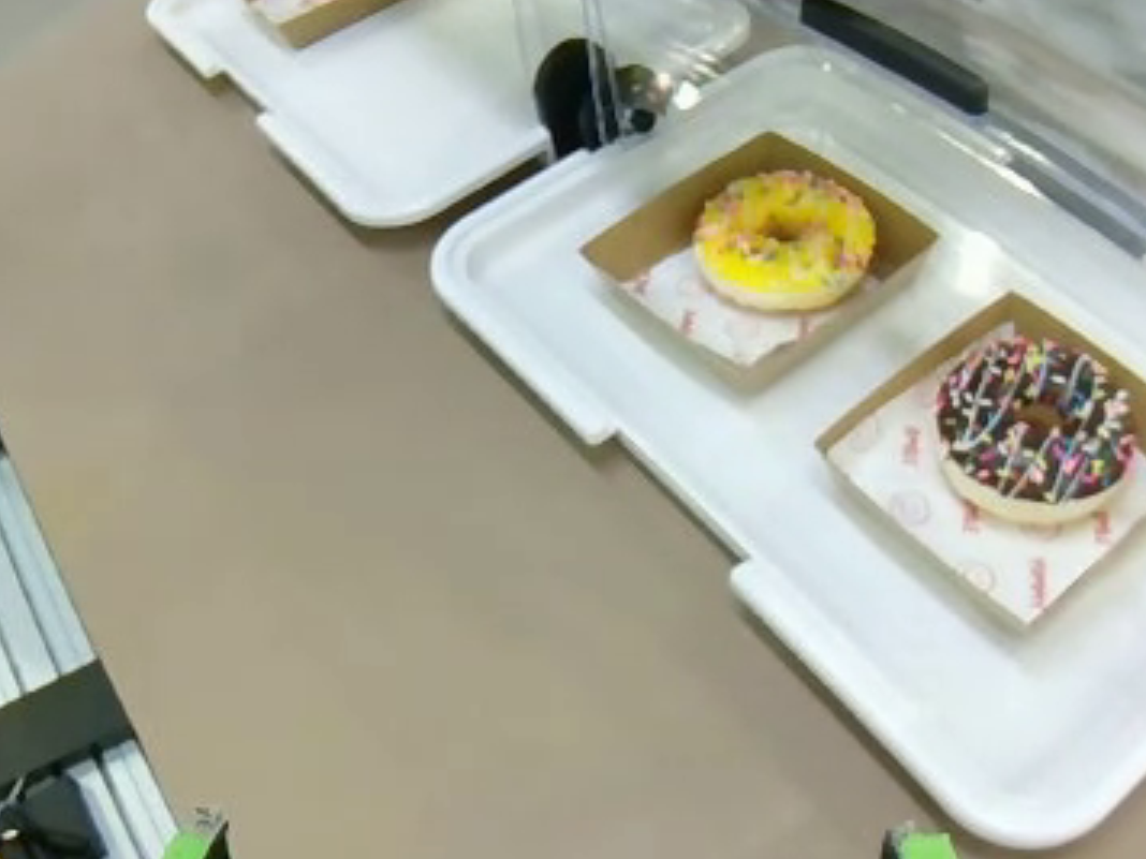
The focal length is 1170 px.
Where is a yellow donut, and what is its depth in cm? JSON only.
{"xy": [780, 239], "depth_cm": 58.7}
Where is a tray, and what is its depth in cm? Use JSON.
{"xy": [1031, 728], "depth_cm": 43.8}
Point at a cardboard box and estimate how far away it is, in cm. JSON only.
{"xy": [880, 445], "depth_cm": 51.0}
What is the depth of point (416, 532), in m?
0.57
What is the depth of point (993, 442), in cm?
47.7
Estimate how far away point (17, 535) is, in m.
0.82
